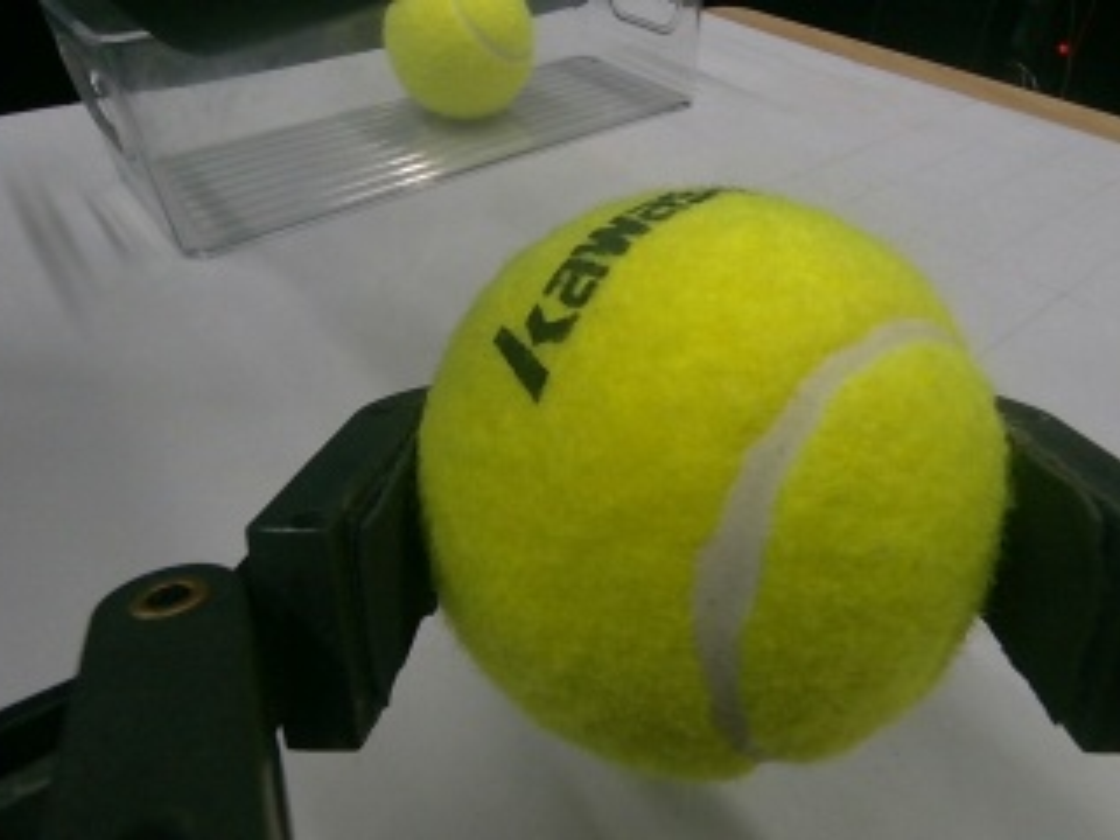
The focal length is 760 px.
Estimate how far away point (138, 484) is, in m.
0.184
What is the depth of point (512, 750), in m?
0.138
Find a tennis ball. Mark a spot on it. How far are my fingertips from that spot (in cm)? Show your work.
Where the fingertips would meet: at (692, 464), depth ≈ 11.2 cm
Tennis ball: at (712, 439), depth ≈ 5.3 cm
Forward = object depth − fingertip depth = 5.3 − 11.2 = -5.9 cm
Right of the fingertips ≈ -0.3 cm
Down from the fingertips ≈ -0.5 cm
Distance = √(forward² + right² + down²) = √((-5.9)² + (-0.3)² + (-0.5)²) = 5.9 cm
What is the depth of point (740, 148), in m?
0.343
